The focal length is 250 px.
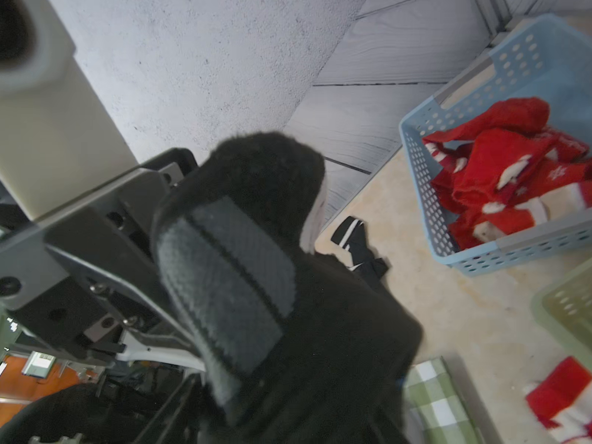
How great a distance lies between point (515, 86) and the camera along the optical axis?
1.419 ft

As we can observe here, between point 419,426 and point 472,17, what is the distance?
667 mm

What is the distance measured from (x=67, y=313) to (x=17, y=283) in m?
0.023

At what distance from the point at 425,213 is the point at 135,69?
54.4cm

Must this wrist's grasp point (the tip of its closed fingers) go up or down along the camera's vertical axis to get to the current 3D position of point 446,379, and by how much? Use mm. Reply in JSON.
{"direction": "down", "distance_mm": 126}

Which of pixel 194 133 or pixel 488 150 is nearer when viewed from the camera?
pixel 488 150

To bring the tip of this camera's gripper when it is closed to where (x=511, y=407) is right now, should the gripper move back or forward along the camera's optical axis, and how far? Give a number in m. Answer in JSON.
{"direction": "forward", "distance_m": 0.195}

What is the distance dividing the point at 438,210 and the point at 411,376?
23.4 cm

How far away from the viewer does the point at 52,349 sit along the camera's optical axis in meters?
0.092

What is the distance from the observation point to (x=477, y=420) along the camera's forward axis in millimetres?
299

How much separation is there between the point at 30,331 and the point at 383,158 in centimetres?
68.9

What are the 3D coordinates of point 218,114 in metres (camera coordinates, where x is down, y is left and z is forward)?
(-0.206, 0.164, 0.515)

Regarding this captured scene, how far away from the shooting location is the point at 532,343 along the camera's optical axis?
0.983 ft

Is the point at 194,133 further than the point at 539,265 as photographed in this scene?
Yes

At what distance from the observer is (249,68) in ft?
1.597

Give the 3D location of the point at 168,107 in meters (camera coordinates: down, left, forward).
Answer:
(-0.213, 0.257, 0.486)

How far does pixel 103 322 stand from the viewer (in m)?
0.108

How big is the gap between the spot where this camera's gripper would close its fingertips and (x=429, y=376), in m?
0.330

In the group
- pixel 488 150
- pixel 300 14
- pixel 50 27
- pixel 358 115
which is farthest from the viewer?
pixel 358 115

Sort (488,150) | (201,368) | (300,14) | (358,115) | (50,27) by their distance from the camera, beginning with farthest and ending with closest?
(358,115) → (300,14) → (488,150) → (201,368) → (50,27)

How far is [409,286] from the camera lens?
0.427m

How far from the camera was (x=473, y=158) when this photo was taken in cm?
37.3

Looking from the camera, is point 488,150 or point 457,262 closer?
point 457,262

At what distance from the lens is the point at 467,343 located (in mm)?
339

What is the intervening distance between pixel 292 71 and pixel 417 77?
0.271 metres

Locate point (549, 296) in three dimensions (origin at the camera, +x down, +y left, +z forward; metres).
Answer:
(0.065, -0.231, 0.249)

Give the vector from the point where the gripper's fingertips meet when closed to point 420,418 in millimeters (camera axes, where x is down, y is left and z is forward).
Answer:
(184, -170, 238)
